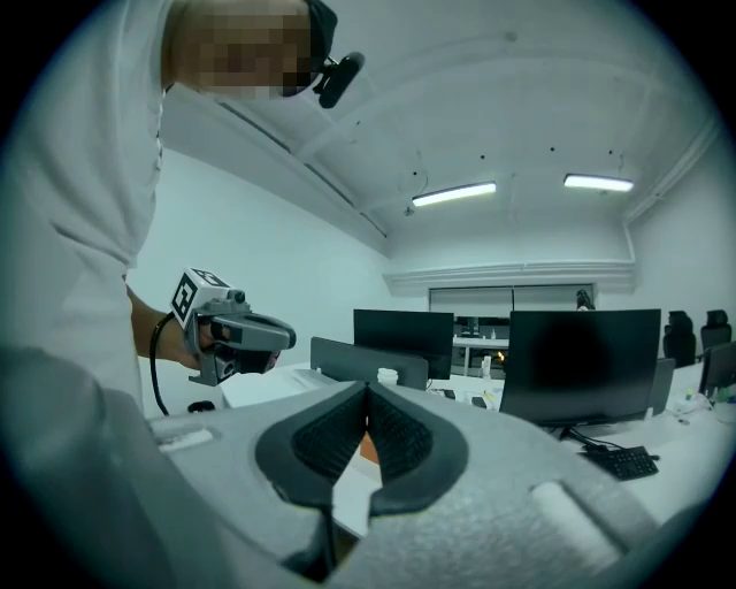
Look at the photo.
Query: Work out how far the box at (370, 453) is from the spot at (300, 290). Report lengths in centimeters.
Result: They're about 194.3 centimeters apart.
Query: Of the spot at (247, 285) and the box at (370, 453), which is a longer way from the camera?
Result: My answer is the spot at (247, 285).
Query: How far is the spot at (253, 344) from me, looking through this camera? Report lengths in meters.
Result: I'd say 0.188 meters.
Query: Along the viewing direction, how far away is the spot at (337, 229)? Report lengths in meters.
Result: The depth is 2.756 meters.
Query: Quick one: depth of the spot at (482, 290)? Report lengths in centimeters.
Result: Looks like 341.3 centimeters.
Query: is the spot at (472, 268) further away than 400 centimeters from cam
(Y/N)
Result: N
